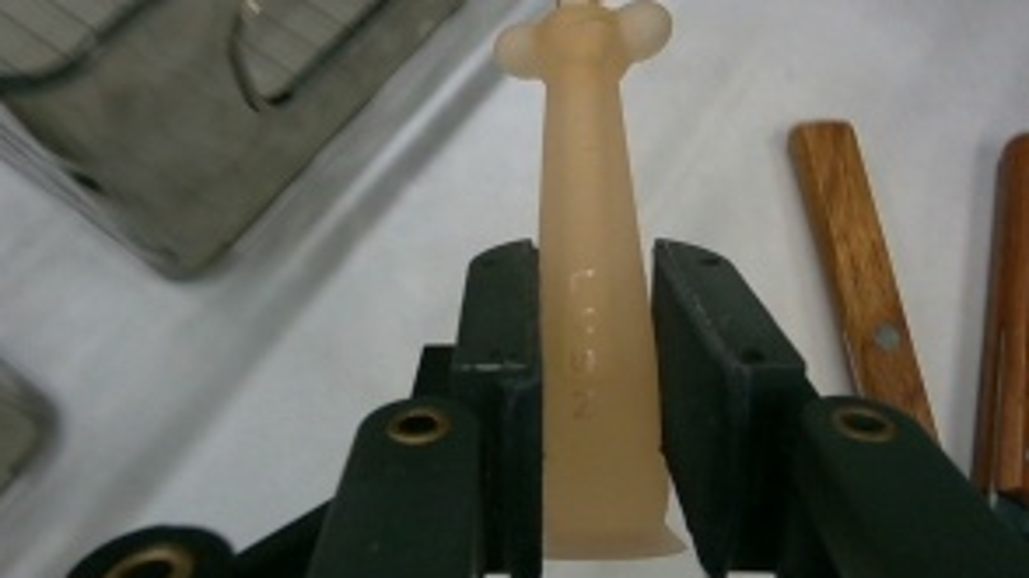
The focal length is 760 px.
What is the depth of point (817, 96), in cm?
21.5
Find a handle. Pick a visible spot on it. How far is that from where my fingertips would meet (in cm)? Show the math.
Where the fingertips would meet: at (596, 303), depth ≈ 11.4 cm
Handle: at (824, 138), depth ≈ 19.6 cm
Forward = object depth − fingertip depth = 19.6 − 11.4 = 8.2 cm
Right of the fingertips ≈ 6.6 cm
Down from the fingertips ≈ -3.7 cm
Straight-line distance = √(forward² + right² + down²) = √(8.2² + 6.6² + (-3.7)²) = 11.2 cm
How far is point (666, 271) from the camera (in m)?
0.09
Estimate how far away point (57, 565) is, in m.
0.15
